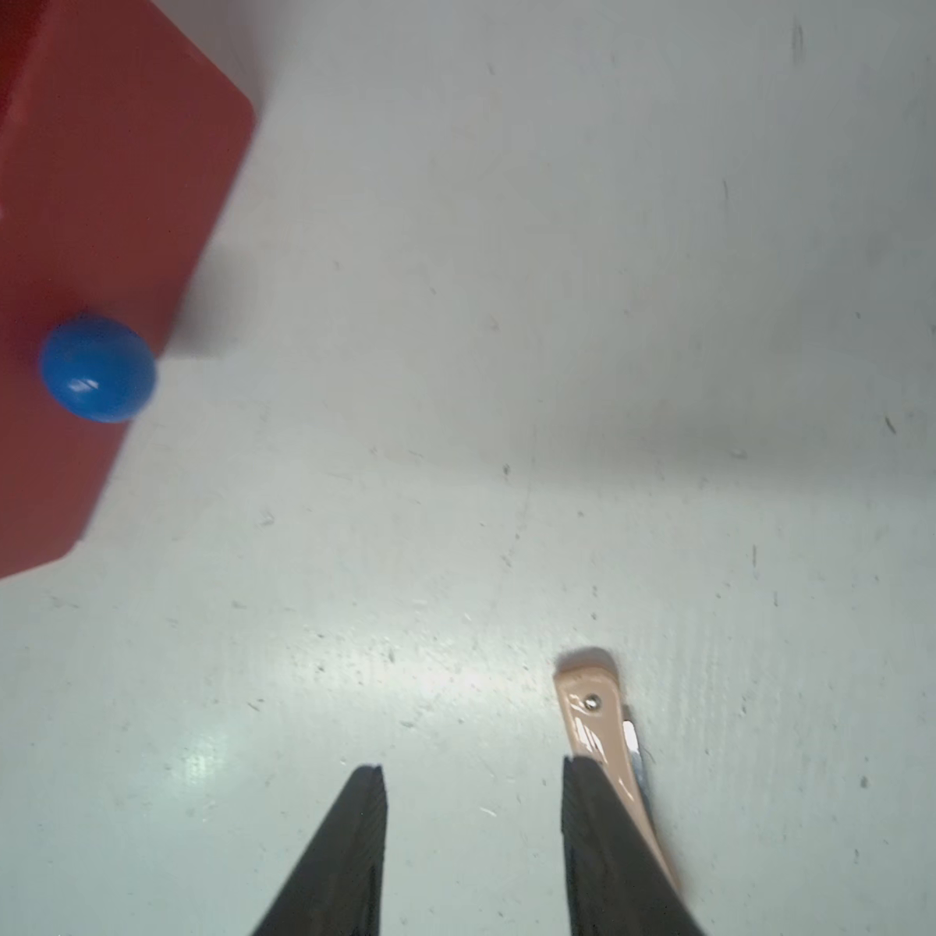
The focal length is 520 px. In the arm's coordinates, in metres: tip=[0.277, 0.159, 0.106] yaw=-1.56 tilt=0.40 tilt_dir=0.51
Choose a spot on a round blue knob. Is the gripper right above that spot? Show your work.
Round blue knob: pixel (98, 368)
Spot straight below the gripper: (490, 602)
Offset right in the image ≈ -0.117 m
Offset up in the image ≈ 0.074 m
Image right, in the arm's axes = (cos(yaw), sin(yaw)) = (cos(-1.56), sin(-1.56)) = (0.011, -1.000)
Image up, in the arm's axes = (-sin(yaw), cos(yaw)) = (1.000, 0.011)
Move = offset right · image right + offset up · image up = -0.117 · (0.011, -1.000) + 0.074 · (1.000, 0.011) = (0.073, 0.118) m
Goal = tip + move = (0.277, 0.159) + (0.073, 0.118) = (0.350, 0.277) m
Length of the move = √(0.073² + 0.118²) = 0.139 m
Lined up (within 0.02 m)? 0.139 ≥ 0.02, so no
